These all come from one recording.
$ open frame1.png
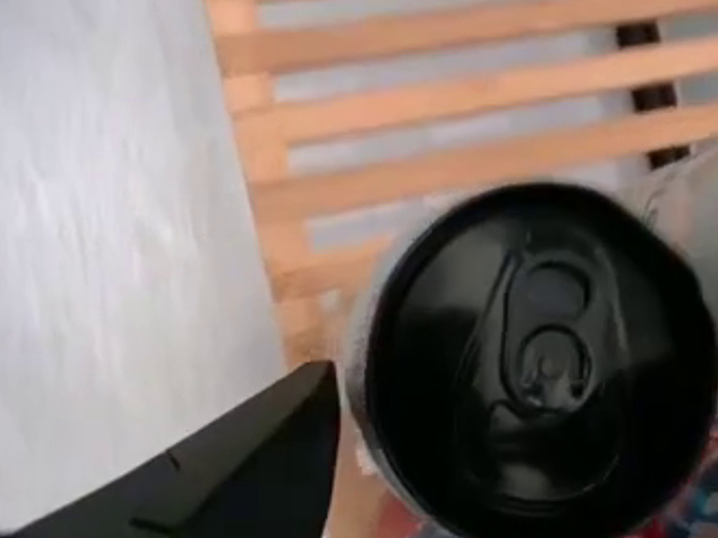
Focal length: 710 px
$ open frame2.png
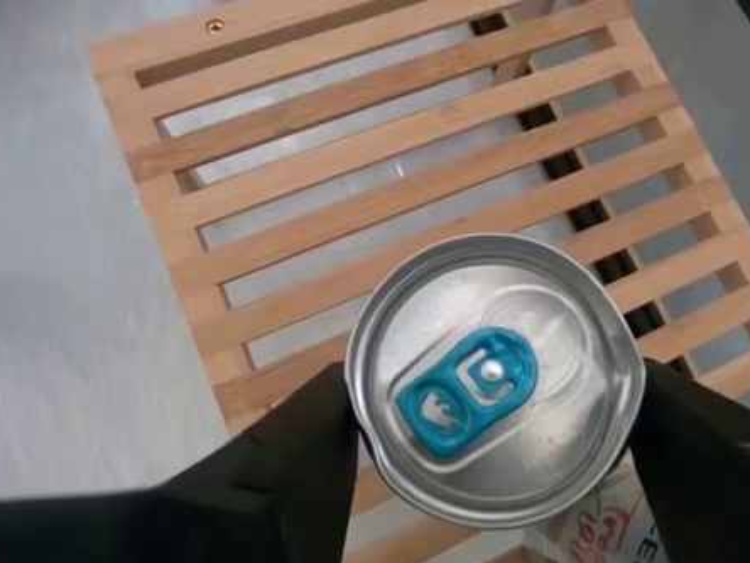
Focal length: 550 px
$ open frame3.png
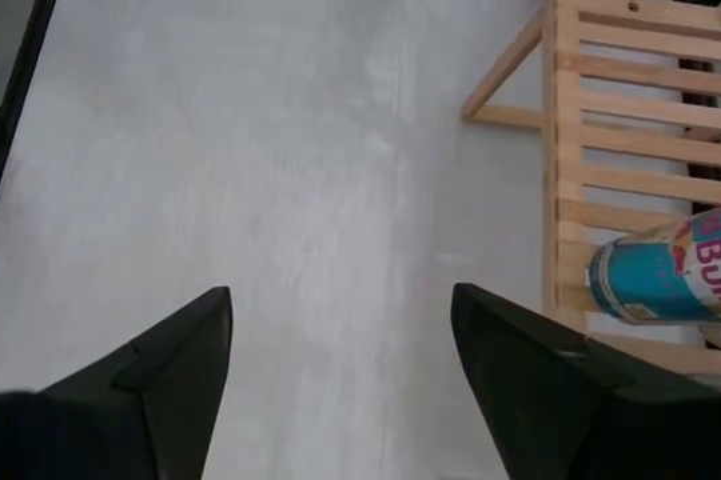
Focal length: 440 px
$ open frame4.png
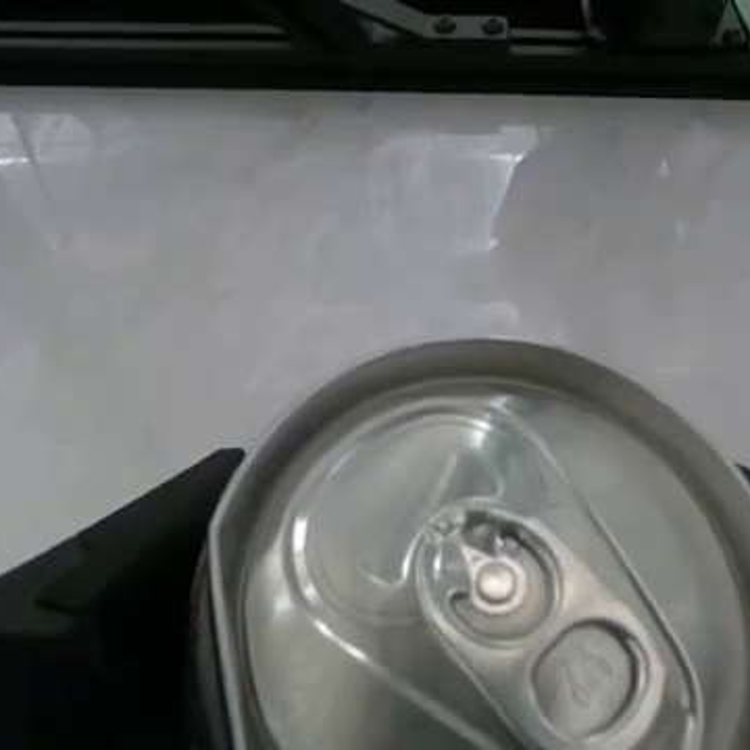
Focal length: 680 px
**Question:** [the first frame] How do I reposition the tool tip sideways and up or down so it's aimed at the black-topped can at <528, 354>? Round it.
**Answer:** Left by 0.00 meters / up by 0.01 meters

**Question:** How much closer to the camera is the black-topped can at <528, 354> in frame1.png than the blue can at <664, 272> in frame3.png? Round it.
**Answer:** 0.10 meters

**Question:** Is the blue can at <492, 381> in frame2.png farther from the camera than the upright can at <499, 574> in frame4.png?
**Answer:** Yes

